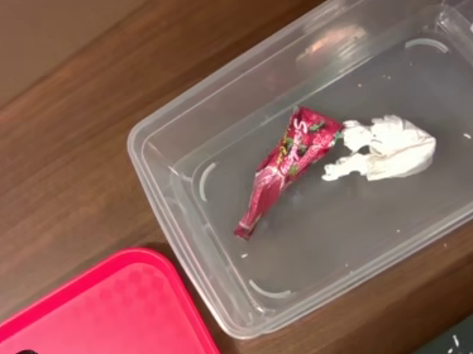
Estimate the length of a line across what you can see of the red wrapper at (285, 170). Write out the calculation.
Physical size: about 13.3 cm
Edge pixels: (243, 238), (321, 115)
Apparent size = sqrt((321 - 243)^2 + (238 - 115)^2) = 146 px
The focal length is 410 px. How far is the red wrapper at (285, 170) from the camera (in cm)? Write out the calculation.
Distance from the camera = focal length * physical size / apparent size = 410 * 13.3 / 146 = 37.3 cm
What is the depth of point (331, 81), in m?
0.399
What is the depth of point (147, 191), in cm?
30.4
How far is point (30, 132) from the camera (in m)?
0.462
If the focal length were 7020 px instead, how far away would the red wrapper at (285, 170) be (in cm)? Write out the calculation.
Distance from the camera = focal length * physical size / apparent size = 7020 * 13.3 / 146 = 639.5 cm
